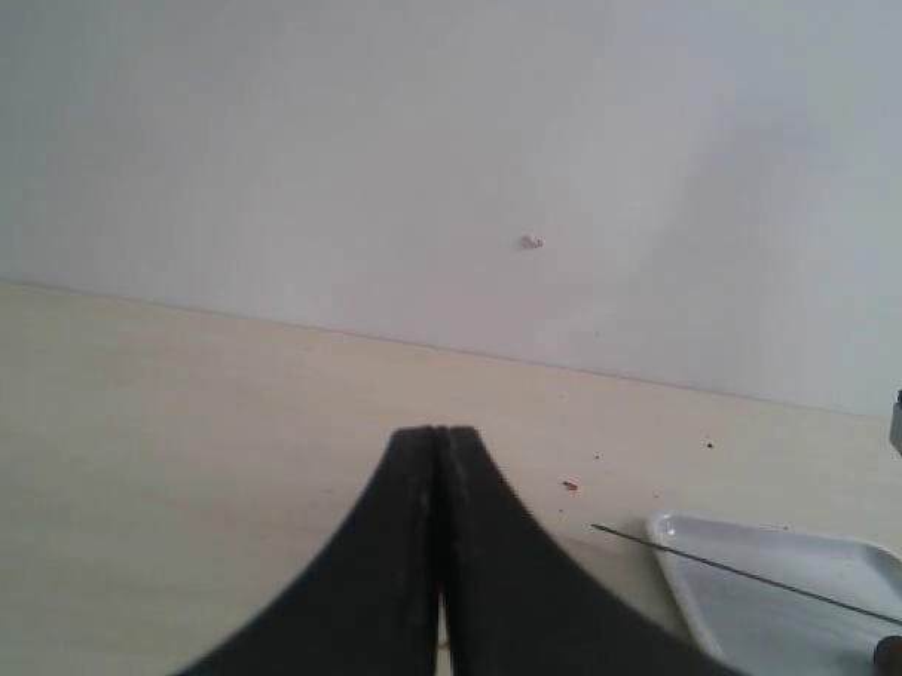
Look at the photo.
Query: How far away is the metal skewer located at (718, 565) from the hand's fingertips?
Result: 435 millimetres
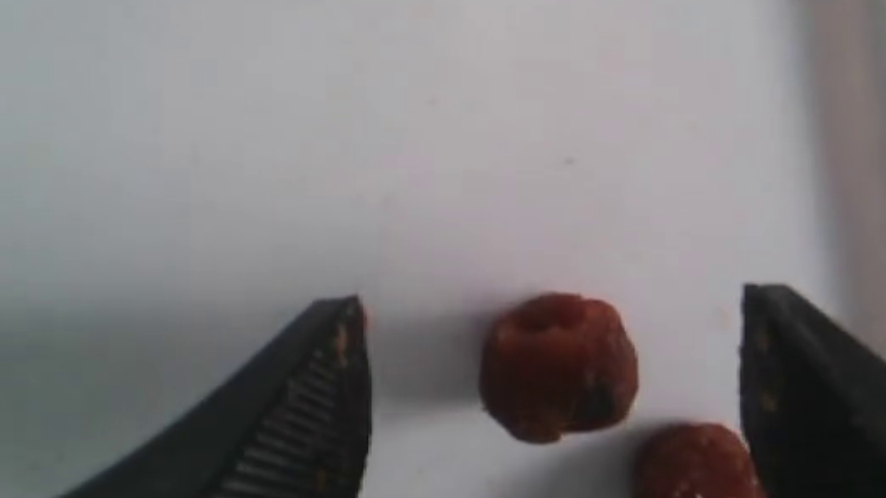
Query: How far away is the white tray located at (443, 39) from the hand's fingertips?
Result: 54 millimetres
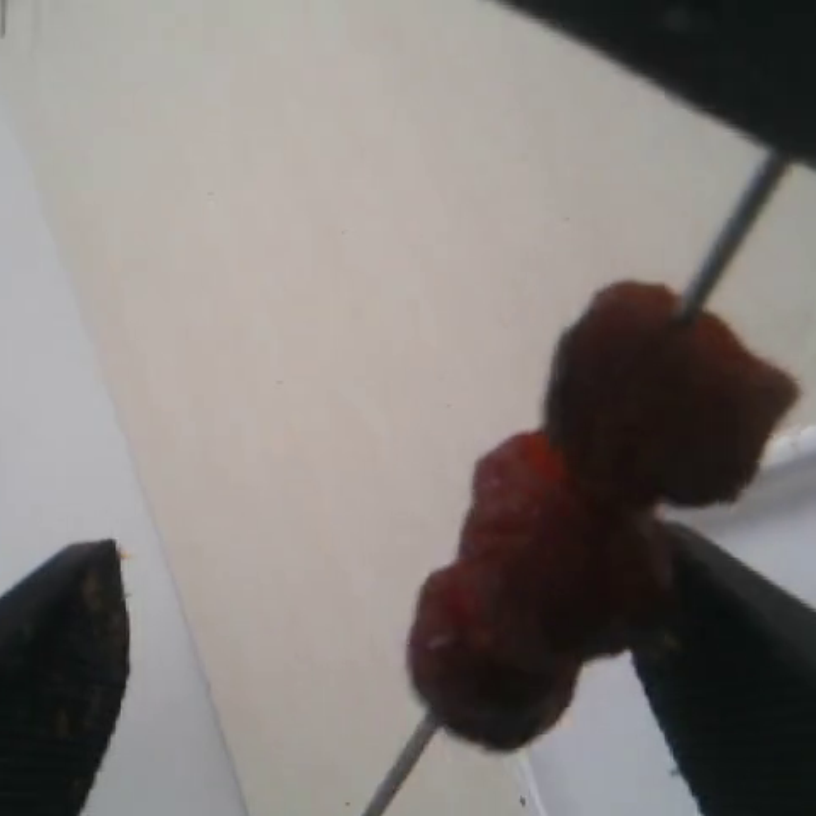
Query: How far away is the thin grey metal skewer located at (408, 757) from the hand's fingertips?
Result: 258 millimetres
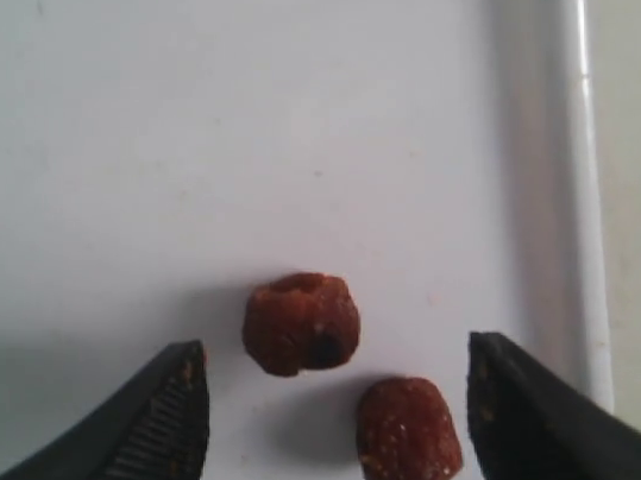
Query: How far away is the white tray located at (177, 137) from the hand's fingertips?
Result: 65 millimetres
